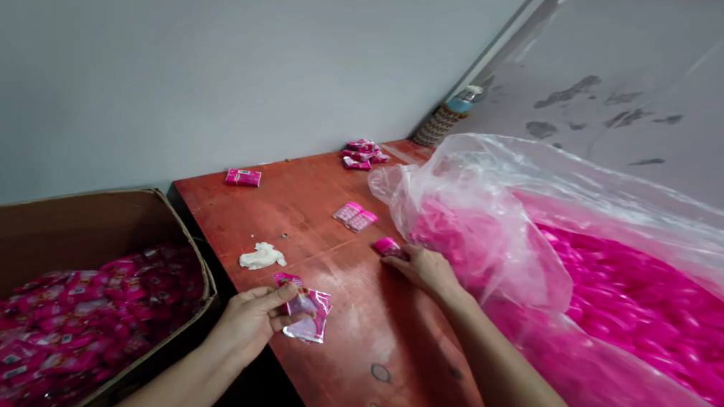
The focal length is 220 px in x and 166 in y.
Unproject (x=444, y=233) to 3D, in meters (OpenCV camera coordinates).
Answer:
(0.143, 0.074, 0.470)

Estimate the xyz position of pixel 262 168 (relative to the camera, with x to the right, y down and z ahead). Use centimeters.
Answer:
(-23.6, -11.1, 49.7)

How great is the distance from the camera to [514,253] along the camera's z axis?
1.341ft

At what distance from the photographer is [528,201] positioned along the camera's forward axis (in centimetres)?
58.4

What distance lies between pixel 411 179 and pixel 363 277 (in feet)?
0.879

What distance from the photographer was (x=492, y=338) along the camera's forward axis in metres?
0.294

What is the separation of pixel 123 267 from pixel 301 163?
21.88 inches

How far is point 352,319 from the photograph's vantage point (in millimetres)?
329

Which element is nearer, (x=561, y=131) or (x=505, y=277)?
(x=505, y=277)

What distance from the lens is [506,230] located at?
16.73 inches

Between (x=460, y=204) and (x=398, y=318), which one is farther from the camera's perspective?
(x=460, y=204)

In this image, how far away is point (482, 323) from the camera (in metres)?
0.306

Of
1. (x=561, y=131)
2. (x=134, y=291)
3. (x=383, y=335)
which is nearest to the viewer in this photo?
(x=383, y=335)

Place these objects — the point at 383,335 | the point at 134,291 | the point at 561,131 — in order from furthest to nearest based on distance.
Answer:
the point at 561,131 > the point at 134,291 > the point at 383,335

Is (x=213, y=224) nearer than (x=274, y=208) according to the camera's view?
Yes

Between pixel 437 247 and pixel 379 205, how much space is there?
0.165 m

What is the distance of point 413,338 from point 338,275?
0.149 m

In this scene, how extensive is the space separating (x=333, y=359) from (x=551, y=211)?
1.760ft

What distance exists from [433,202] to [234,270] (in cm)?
37.5

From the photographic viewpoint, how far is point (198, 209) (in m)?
0.352

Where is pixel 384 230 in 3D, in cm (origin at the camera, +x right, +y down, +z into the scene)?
(4.1, 7.5, 49.3)

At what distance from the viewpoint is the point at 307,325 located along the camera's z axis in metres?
0.289

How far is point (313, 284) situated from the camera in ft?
1.120
